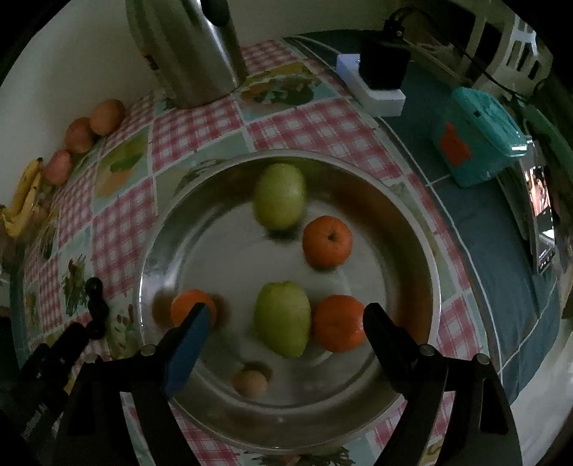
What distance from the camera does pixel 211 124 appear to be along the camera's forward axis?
0.743 ft

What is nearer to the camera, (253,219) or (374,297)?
(374,297)

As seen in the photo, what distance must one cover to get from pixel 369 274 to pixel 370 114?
180mm

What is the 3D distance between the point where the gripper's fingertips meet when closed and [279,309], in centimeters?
0.5

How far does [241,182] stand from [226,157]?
5.6 centimetres

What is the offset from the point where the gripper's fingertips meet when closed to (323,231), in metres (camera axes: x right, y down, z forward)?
(0.025, -0.047, 0.019)

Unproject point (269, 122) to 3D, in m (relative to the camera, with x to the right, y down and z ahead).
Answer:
(-0.017, -0.137, 0.215)

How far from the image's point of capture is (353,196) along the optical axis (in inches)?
6.42

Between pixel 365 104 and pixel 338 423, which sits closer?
pixel 338 423

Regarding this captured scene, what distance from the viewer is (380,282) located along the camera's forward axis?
15.8cm

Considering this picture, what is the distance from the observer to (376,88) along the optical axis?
18.2 centimetres

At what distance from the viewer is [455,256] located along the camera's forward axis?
157 millimetres

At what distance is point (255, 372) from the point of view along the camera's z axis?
5.62 inches

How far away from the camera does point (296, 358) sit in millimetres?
154

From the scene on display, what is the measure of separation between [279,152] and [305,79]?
165 mm

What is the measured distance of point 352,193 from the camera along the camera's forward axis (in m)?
0.163

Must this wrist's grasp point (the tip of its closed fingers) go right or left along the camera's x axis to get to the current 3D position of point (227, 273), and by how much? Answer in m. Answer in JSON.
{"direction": "left", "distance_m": 0.049}

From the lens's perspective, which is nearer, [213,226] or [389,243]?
[389,243]

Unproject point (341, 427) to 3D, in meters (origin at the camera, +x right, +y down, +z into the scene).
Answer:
(0.040, 0.130, 0.114)

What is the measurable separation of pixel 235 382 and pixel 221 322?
5.2 cm

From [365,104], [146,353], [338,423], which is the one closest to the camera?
[146,353]

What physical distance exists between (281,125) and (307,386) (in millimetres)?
250

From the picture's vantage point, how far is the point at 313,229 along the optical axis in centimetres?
15.1

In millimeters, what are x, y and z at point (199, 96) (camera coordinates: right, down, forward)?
(-115, -201, 229)

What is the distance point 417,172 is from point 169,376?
0.243 meters

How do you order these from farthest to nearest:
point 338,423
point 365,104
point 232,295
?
1. point 365,104
2. point 232,295
3. point 338,423

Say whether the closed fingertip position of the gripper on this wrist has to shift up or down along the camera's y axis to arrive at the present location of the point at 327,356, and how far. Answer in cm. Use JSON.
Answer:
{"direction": "down", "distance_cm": 4.8}
